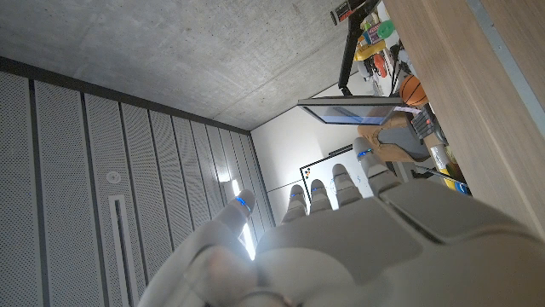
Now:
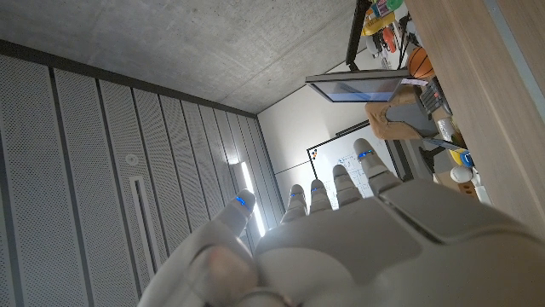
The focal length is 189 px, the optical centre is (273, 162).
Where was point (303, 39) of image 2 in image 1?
[297, 61]
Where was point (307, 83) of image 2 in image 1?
[300, 105]
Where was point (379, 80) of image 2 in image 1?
[371, 106]
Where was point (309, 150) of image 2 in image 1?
[302, 169]
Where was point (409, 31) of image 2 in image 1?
[401, 60]
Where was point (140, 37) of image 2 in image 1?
[131, 53]
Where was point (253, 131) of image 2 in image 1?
[245, 148]
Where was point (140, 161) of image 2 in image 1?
[123, 179]
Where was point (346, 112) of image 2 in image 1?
[338, 134]
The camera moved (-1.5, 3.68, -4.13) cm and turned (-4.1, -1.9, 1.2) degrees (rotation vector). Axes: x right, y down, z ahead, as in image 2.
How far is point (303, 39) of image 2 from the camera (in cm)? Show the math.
In image 1: (297, 61)
Lens distortion: small, but non-square pixels can throw off triangulation
Depth by eye ≈ 165.8 cm
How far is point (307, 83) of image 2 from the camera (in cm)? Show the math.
In image 1: (300, 105)
Lens distortion: small, but non-square pixels can throw off triangulation
Depth by eye ≈ 80.8 cm
